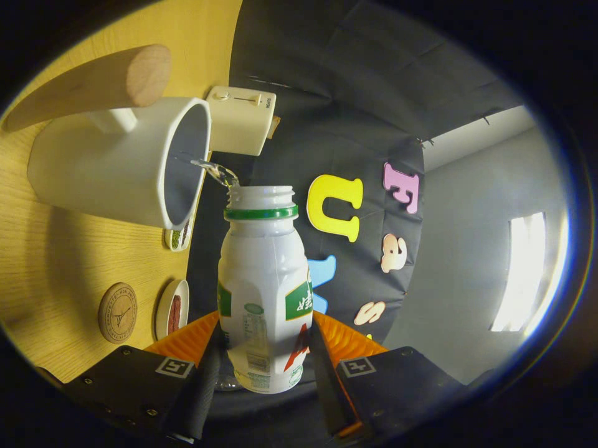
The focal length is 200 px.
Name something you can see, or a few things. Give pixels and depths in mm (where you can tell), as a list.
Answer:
- wooden handle [99, 84]
- bottle [264, 292]: 92 mm
- round cork coaster [117, 313]: 159 mm
- wood-grain bench [34, 260]
- white cup [115, 165]: 67 mm
- cream toaster [240, 119]: 410 mm

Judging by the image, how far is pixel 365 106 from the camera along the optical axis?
1042 millimetres

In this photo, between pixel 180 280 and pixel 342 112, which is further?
pixel 342 112

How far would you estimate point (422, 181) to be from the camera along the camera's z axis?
1.322 meters

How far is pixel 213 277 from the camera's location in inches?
29.60

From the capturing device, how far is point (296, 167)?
95.0cm

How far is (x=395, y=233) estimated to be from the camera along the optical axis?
1.176 m

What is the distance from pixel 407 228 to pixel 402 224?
0.061 metres

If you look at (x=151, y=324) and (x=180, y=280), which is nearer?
(x=151, y=324)

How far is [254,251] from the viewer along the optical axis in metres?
0.094

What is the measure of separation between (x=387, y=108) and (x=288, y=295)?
1.433 meters

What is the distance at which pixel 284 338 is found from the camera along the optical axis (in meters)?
0.097

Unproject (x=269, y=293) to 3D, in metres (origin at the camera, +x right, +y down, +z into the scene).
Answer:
(-0.014, 0.038, 0.093)

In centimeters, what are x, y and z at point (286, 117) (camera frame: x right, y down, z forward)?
(-4.2, -65.3, 95.0)

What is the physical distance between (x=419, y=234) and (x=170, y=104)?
1535mm

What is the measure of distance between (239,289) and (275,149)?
0.942 meters

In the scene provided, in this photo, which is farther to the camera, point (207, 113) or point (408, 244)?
point (408, 244)

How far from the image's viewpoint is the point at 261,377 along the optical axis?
0.100 m
